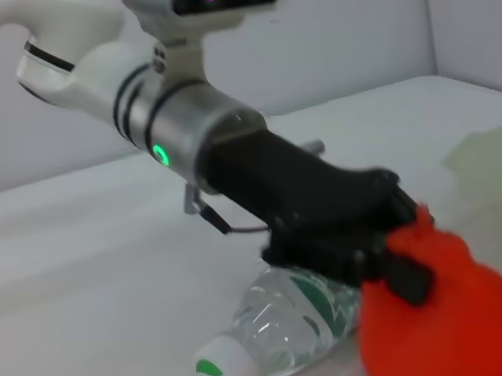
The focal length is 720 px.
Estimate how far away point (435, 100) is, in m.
0.890
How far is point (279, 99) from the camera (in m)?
0.982
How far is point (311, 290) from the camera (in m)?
0.404
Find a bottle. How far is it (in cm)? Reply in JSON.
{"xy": [295, 314], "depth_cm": 39.5}
